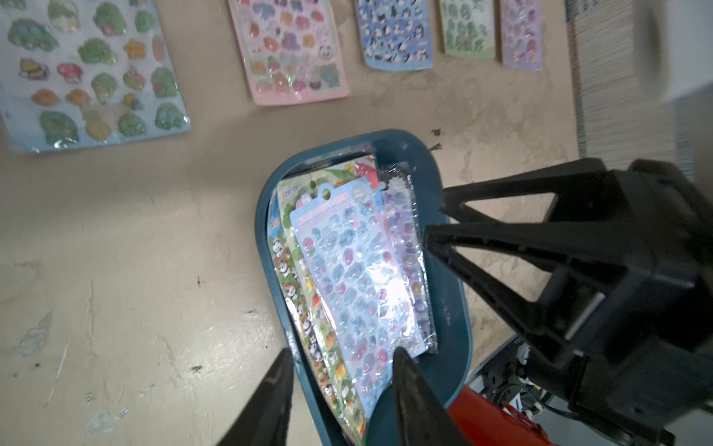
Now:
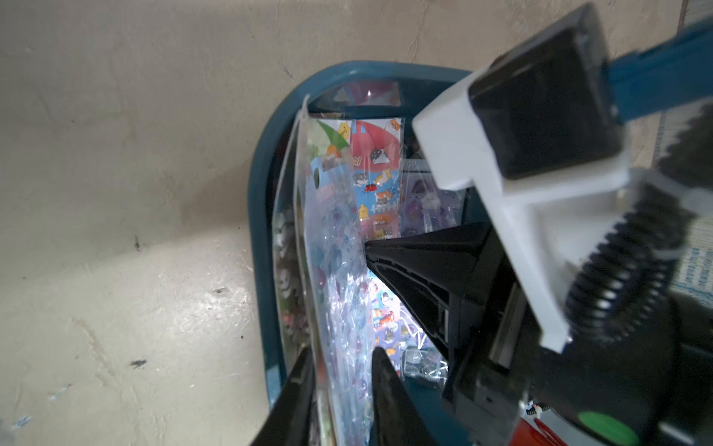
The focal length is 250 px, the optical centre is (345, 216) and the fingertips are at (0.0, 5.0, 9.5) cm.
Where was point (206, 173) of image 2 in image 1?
[241, 232]
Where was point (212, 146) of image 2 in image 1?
[245, 214]
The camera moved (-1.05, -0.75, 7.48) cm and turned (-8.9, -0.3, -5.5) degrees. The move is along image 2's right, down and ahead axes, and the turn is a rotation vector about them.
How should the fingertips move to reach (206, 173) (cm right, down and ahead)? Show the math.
In image 1: (241, 232)
Lens distortion: small
Corrected for the turn = (241, 232) rotated by (8.9, 0.3, 5.5) degrees = (243, 183)
Shift in x = 243 - 206 = 37 px
Pixels from centre = 243 - 345 = -102 px
Depth = (focal length * move right - pixels from centre * move ahead) / shift = (250 * (-1.05) - (-102) * 7.48) / 37 = (-262.5 - (-762.96)) / 37 = 500.46 / 37 = 13.5 cm
Right of the camera = (x - centre x) * depth / focal length = (206 - 345) * 13.5 / 250 = -7.5 cm
Down from the camera = (y - centre y) * depth / focal length = (173 - 216) * 13.5 / 250 = -2.3 cm
From the fingertips = (right, down, depth) - fingertips = (-7.5, -2.3, 13.5) - (0.0, 5.0, 9.5) = (-7.5, -7.3, 4.0) cm
Between the fingers? no
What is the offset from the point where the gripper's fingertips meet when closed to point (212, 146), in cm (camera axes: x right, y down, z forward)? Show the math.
In image 1: (245, 214)
Lens distortion: small
Corrected for the turn = (245, 214) rotated by (8.9, 0.3, 5.5) degrees = (247, 165)
Shift in x = 247 - 212 = 35 px
Pixels from centre = 247 - 345 = -98 px
Depth = (focal length * move right - pixels from centre * move ahead) / shift = (250 * (-1.05) - (-98) * 7.48) / 35 = (-262.5 - (-733.04)) / 35 = 470.54 / 35 = 13.4 cm
Right of the camera: about -7.0 cm
Down from the camera: about -3.5 cm
From the fingertips = (right, down, depth) - fingertips = (-7.0, -3.5, 13.4) - (0.0, 5.0, 9.5) = (-7.0, -8.5, 3.9) cm
Between the fingers? no
